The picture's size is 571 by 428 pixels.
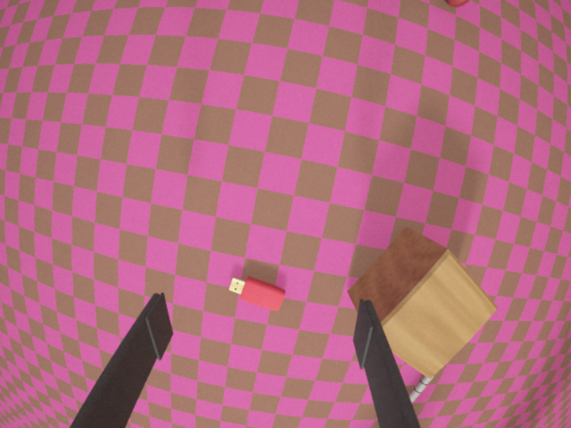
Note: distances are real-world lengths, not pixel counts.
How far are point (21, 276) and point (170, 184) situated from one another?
0.494 ft

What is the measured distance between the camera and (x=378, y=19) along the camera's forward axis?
133 mm

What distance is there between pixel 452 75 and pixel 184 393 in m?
0.263

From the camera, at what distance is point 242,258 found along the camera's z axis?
15.4 centimetres

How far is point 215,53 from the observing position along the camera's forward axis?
5.36 inches

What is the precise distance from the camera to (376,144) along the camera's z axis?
0.145 m

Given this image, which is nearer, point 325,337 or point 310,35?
point 310,35

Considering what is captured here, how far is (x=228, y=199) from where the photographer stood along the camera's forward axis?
149 mm

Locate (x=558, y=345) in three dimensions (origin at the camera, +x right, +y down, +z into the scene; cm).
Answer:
(25.3, 12.2, 17.2)

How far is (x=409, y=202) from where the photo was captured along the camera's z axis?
0.491 feet

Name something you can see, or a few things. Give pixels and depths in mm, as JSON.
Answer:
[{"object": "block", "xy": [423, 300], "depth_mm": 108}, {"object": "plug", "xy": [258, 292], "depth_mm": 149}]

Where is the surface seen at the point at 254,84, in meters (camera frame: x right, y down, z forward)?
(-0.016, -0.065, 0.139)

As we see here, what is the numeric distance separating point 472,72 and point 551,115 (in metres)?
0.077

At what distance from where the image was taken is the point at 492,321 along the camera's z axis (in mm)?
164

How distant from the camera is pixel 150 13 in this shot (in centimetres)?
13.1

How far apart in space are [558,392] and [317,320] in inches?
12.59
